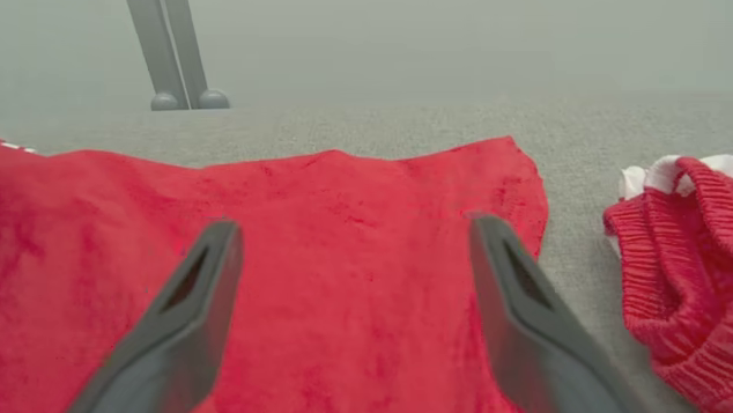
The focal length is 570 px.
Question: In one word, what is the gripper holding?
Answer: Nothing

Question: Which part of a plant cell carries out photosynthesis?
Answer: The chloroplast

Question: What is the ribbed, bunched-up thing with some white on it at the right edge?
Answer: It looks like a crumpled piece of red knitted fabric.

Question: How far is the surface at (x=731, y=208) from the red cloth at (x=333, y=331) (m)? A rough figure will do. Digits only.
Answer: 0.16

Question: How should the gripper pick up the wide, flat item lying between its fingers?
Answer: Pinch a fold and lift gently

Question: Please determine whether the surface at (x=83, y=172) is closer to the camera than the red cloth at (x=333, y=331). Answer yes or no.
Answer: No.

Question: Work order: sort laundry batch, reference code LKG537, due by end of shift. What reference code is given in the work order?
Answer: LKG537

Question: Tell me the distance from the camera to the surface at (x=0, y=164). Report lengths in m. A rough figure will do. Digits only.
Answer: 0.27

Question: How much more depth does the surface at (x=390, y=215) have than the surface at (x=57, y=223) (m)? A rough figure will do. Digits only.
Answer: 0.05

